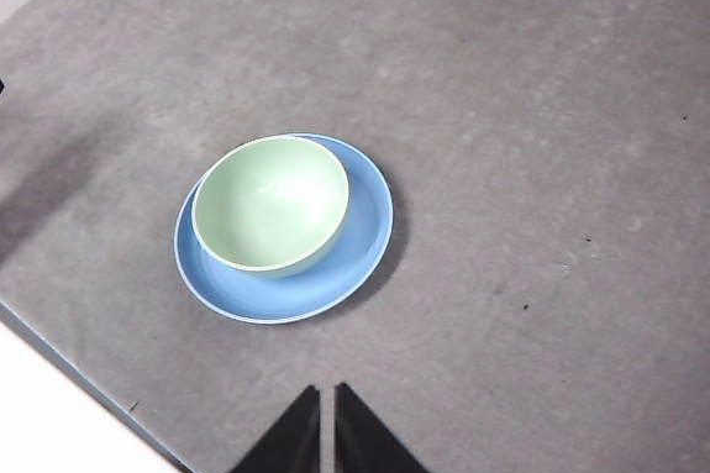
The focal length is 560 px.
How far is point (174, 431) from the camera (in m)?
0.45
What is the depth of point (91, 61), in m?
0.69
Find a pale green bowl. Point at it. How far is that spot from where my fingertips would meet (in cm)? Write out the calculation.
Where the fingertips would meet: at (329, 403), depth ≈ 12.3 cm
Pale green bowl: at (269, 209), depth ≈ 52.0 cm
Ahead = object depth − fingertip depth = 52.0 − 12.3 = 39.7 cm
Right of the fingertips ≈ -5.3 cm
Down from the fingertips ≈ -8.6 cm
Straight-line distance = √(ahead² + right² + down²) = √(39.7² + (-5.3)² + (-8.6)²) = 41.0 cm
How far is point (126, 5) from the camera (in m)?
0.73
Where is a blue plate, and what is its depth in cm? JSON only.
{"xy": [245, 297], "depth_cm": 48.7}
